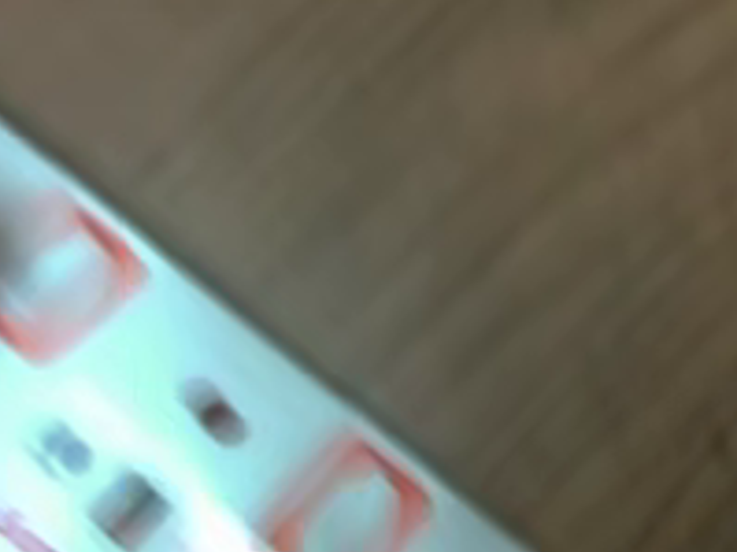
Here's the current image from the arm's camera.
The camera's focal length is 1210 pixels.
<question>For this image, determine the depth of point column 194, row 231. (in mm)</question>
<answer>around 206 mm</answer>
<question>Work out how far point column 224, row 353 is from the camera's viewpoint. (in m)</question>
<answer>around 0.181 m</answer>
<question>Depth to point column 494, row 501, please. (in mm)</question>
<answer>around 196 mm</answer>
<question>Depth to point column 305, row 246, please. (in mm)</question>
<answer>around 205 mm</answer>
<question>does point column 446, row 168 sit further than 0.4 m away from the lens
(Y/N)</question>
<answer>N</answer>
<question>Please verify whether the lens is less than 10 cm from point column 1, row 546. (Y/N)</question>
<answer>N</answer>
